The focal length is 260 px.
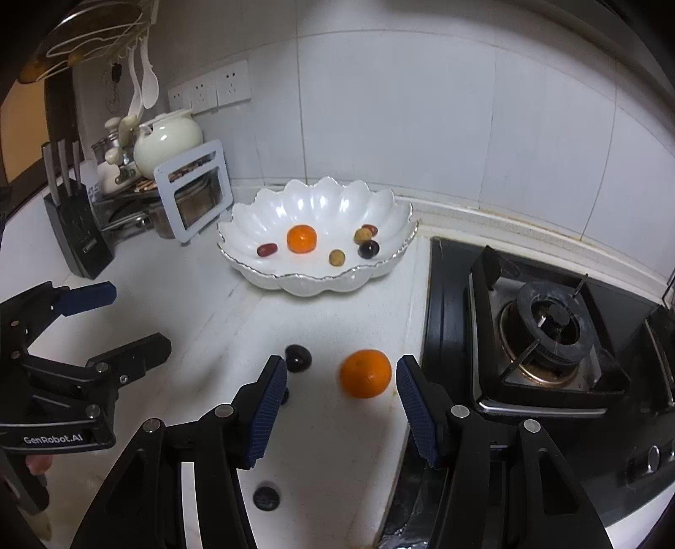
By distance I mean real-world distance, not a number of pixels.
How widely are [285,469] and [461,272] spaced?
334 mm

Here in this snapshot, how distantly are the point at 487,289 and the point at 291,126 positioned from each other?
432 millimetres

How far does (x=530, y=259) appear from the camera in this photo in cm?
37.1

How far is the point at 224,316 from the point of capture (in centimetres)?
30.6

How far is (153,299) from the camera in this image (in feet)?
1.096

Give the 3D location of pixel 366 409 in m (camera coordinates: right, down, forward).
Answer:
(0.023, 0.109, 0.221)

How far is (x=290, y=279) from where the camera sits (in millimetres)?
257

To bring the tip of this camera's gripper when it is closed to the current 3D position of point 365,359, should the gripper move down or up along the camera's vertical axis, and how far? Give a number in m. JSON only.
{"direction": "down", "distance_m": 0.023}

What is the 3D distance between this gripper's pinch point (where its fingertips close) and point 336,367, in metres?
0.132

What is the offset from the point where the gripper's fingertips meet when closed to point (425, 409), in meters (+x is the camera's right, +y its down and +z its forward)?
(0.027, 0.004, -0.050)

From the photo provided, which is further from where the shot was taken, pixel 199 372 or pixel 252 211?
pixel 252 211

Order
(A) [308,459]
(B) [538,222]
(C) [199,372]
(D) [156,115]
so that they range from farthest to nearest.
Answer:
(D) [156,115]
(B) [538,222]
(C) [199,372]
(A) [308,459]

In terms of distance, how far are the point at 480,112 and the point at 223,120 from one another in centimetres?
50.3

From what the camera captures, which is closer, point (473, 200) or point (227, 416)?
point (227, 416)

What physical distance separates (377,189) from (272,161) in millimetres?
227

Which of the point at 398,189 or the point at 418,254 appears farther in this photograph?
the point at 398,189

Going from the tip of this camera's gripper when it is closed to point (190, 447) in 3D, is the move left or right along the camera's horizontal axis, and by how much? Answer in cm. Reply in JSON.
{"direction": "left", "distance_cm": 4.7}

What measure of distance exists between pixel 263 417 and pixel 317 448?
0.146 m

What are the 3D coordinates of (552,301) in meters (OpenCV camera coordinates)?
(0.265, 0.014, 0.246)

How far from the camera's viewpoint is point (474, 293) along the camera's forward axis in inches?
11.11

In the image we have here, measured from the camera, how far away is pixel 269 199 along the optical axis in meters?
0.424

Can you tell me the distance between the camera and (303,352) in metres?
0.245

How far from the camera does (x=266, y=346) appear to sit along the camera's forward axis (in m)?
0.274

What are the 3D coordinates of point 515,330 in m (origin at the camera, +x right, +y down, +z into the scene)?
(0.190, 0.043, 0.236)

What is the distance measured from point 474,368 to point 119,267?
646mm

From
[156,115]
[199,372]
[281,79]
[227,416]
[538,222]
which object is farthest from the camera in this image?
[156,115]

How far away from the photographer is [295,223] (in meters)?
0.440
